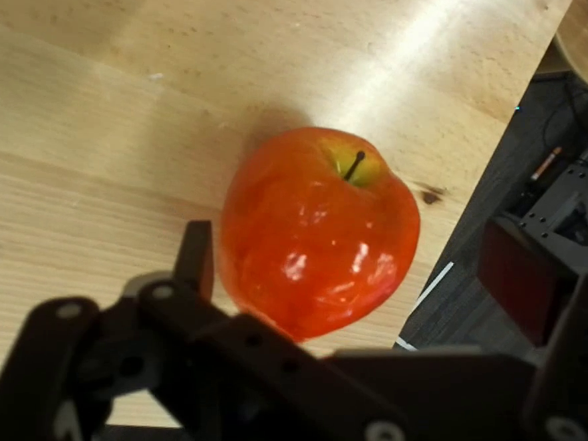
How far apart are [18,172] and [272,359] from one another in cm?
14.7

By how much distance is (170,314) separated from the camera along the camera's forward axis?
0.104 meters

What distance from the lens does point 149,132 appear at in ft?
0.640

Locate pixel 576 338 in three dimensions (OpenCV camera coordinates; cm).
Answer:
(5.1, 2.2, 9.2)

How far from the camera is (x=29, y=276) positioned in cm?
19.7

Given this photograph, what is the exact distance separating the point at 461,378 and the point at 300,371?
0.100 feet

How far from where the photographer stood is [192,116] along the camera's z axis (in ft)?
0.654

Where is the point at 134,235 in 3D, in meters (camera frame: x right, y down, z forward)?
(-0.069, 0.007, 0.209)

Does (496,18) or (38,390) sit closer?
(38,390)

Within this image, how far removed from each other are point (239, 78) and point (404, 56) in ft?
0.259

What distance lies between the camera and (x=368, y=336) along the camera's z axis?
0.938 ft

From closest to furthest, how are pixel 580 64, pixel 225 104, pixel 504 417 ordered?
pixel 504 417 → pixel 225 104 → pixel 580 64

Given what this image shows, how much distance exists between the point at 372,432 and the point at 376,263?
3.96 inches

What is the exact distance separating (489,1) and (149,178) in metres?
0.176

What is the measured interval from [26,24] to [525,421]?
184 millimetres

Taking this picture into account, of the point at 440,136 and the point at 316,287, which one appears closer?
the point at 316,287

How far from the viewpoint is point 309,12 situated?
202mm

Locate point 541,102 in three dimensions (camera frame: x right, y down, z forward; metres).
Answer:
(0.749, -0.359, 1.523)

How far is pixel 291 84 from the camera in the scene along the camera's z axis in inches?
8.29

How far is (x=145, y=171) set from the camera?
20.0 centimetres

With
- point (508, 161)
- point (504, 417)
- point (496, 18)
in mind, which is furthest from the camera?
point (508, 161)

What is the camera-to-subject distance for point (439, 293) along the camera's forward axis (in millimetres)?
1611

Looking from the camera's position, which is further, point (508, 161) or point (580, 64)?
point (508, 161)
